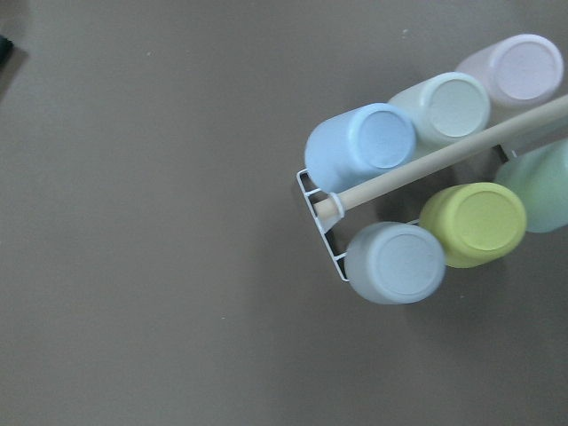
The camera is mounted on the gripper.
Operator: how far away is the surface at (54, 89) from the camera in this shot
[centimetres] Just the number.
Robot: 49.1
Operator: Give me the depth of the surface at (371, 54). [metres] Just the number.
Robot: 0.490
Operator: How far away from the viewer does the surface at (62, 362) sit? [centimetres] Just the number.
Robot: 45.1
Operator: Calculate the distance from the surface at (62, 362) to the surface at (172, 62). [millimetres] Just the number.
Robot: 364
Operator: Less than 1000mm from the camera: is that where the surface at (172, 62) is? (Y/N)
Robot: Y
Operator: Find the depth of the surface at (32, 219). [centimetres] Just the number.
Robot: 47.5
